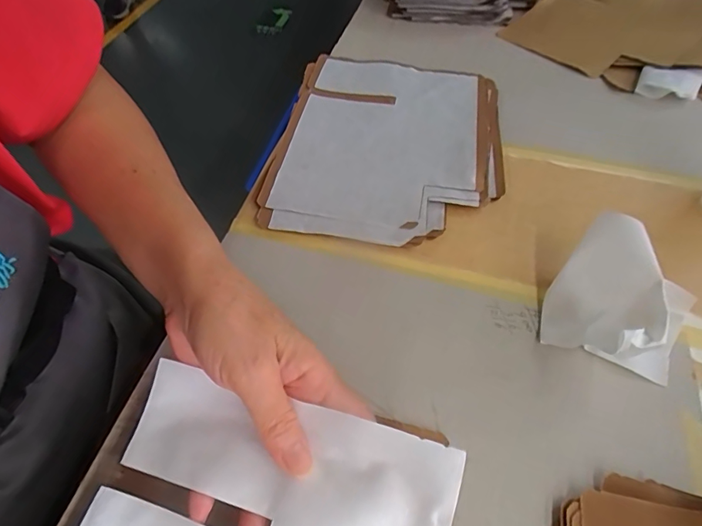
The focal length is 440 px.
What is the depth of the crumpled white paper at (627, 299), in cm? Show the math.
Edges: (640, 221), (593, 354)
Actual span ≈ 9.6 cm
Apparent span = √((640 − 593)² + (354 − 221)²) = 141 px
Depth = focal length × actual span / apparent span = 440 × 9.6 / 141 = 30.0 cm
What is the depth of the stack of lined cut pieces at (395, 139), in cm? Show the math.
Edges: (259, 191), (505, 191)
Actual span ≈ 24.2 cm
Apparent span = 505 − 259 = 246 px
Depth = focal length × actual span / apparent span = 440 × 24.2 / 246 = 43.3 cm
